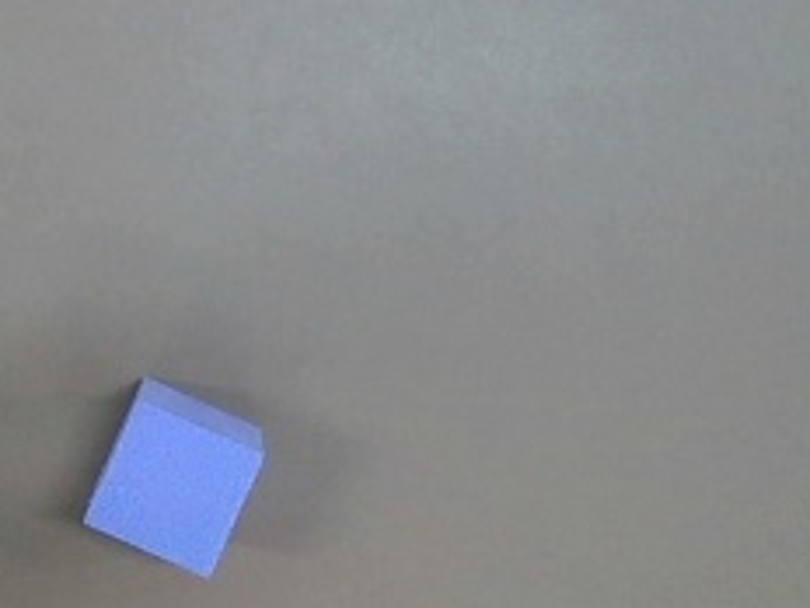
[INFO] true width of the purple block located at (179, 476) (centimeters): 6.0
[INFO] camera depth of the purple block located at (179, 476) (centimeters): 58.1
